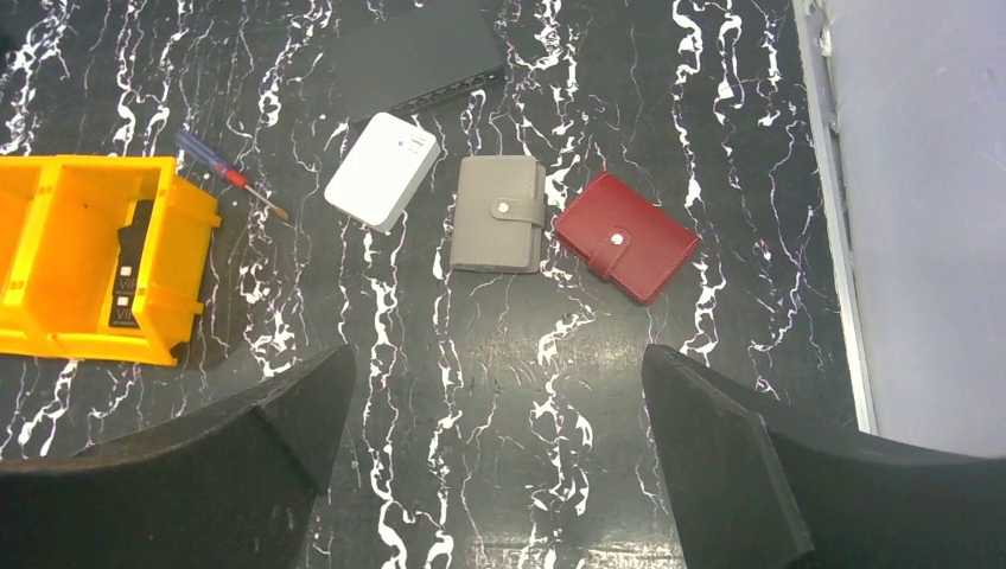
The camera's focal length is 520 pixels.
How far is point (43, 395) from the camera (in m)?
0.496
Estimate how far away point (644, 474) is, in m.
0.415
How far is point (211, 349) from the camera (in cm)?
48.6
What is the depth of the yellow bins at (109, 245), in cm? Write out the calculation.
Real size ≈ 18.3 cm
Edge pixels: (107, 360), (112, 157)
Size in the image = √((112 - 107)² + (360 - 157)²) = 203 px
Distance = focal length · real size / size in the image = 520 · 18.3 / 203 = 46.9 cm
